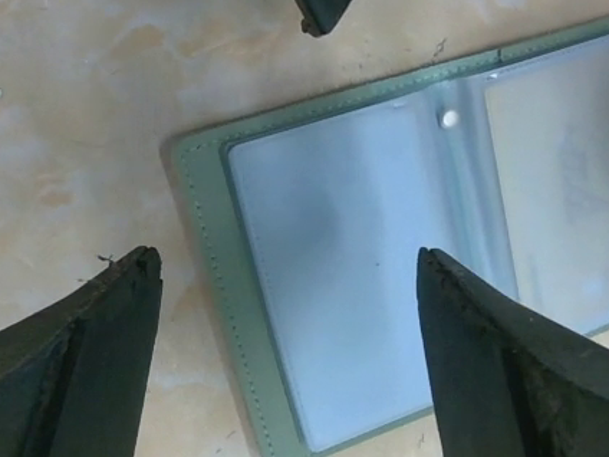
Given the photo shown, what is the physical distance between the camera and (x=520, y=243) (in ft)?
0.641

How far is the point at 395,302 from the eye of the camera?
18.7cm

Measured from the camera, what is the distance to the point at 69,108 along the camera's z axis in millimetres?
154

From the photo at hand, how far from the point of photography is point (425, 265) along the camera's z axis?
144 mm

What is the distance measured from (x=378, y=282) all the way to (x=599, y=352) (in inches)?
3.82

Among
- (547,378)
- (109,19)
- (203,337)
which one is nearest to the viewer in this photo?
(547,378)

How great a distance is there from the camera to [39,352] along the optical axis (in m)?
0.086

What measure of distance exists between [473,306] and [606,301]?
126 millimetres

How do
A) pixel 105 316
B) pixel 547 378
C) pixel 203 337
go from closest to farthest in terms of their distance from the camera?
1. pixel 547 378
2. pixel 105 316
3. pixel 203 337

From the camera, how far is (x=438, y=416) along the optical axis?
13.1 cm

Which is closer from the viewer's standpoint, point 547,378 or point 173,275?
point 547,378

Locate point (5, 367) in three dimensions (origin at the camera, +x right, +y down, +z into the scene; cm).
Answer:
(-3.9, 1.8, 8.0)

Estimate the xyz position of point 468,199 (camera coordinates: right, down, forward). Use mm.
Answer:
(49, -9, 187)

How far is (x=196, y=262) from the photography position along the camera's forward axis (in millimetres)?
172

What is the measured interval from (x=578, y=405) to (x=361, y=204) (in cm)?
11.2

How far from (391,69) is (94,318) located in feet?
0.378

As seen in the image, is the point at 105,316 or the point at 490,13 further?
the point at 490,13

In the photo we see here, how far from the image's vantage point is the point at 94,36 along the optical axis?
0.152 metres

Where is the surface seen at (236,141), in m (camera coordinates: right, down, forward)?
(-0.018, -0.023, 0.164)

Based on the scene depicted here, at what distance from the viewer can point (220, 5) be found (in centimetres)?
16.0

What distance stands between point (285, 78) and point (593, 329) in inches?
5.30

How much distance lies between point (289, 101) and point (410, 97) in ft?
0.113

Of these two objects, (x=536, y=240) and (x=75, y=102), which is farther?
(x=536, y=240)
